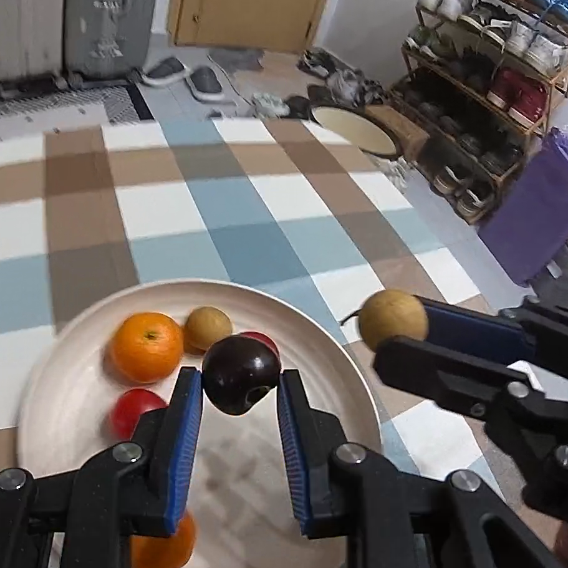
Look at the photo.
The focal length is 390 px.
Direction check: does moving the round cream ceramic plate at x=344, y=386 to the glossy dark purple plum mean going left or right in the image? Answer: left
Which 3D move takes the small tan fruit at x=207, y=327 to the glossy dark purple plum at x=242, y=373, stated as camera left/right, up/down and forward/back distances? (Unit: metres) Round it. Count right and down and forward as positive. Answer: [+0.02, +0.00, -0.11]
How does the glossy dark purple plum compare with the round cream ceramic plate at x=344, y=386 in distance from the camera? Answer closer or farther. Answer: closer
